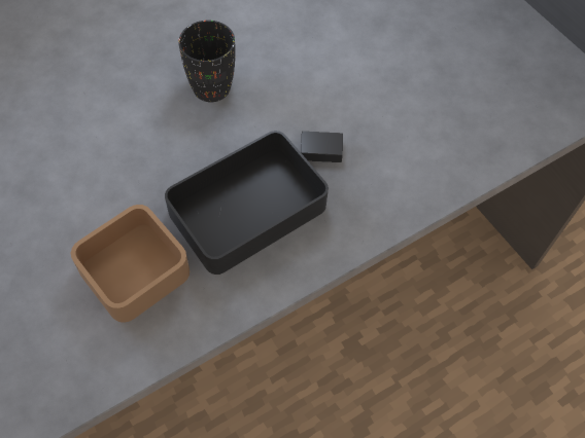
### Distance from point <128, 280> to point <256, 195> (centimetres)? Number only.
25.7

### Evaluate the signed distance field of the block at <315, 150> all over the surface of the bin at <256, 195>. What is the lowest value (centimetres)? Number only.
1.3

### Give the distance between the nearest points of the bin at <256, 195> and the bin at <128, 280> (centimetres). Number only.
2.0

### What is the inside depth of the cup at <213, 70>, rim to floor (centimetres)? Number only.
11.9

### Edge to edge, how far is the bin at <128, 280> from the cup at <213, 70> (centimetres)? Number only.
25.9

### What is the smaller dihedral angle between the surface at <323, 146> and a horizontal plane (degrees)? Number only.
0

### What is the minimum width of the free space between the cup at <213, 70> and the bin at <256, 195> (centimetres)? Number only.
13.5

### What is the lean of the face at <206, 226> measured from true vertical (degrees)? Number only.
90

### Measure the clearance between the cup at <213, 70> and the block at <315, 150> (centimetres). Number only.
16.2

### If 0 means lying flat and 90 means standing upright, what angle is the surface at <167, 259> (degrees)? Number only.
1

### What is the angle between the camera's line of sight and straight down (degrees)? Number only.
30

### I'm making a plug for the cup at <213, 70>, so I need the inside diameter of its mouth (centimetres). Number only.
9.2

